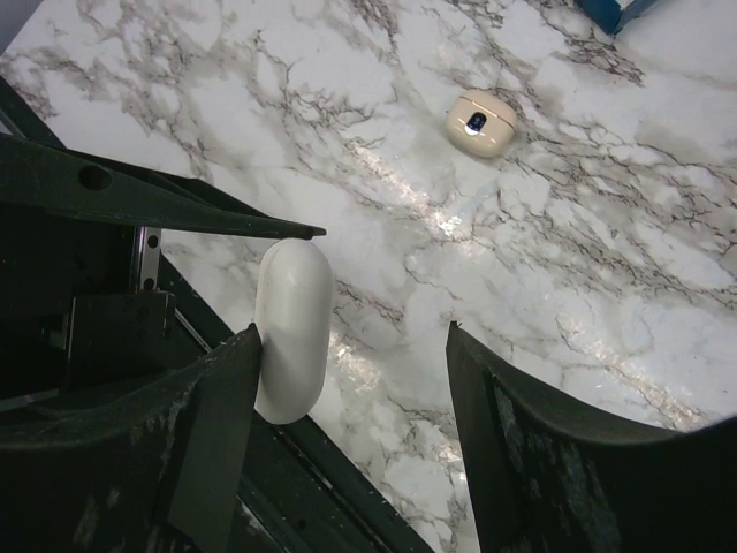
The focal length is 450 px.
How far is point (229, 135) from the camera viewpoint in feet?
1.401

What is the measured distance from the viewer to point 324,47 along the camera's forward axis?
0.412 metres

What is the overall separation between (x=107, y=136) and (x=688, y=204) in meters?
0.530

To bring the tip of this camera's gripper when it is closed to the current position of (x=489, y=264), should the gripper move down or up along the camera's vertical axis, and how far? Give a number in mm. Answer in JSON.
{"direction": "up", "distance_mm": 31}

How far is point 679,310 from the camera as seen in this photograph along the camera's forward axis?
0.326 metres

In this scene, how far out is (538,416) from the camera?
76mm

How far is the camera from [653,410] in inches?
12.77

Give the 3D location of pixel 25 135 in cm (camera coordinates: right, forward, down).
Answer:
(-37.6, 48.6, -15.6)

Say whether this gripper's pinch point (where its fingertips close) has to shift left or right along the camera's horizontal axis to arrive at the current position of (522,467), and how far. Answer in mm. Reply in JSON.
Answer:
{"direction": "right", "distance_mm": 32}

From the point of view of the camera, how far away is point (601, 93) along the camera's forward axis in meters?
0.353

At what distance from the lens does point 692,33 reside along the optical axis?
34.1 cm

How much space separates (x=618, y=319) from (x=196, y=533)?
32.8 centimetres

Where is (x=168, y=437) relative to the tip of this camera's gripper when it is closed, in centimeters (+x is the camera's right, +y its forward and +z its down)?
(-3.1, -6.8, 0.9)

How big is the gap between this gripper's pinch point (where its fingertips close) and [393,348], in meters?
0.228

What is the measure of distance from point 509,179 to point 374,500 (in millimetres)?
282

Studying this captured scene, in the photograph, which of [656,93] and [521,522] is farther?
[656,93]

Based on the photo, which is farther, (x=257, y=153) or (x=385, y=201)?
(x=257, y=153)

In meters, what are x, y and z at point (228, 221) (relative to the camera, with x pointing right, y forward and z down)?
(-0.052, 0.165, -0.021)

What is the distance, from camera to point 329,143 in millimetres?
402

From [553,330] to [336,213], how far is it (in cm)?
20.1

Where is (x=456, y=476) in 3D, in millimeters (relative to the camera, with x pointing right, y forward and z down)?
(66, 352, 154)

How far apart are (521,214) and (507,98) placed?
9.8cm

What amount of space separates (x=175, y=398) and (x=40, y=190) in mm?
98

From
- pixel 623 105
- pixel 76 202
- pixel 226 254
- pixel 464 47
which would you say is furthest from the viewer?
pixel 226 254

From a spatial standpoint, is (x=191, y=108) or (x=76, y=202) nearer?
(x=76, y=202)

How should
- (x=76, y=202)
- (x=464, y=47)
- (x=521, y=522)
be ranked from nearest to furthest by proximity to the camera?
(x=521, y=522), (x=76, y=202), (x=464, y=47)

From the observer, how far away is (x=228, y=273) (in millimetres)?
414
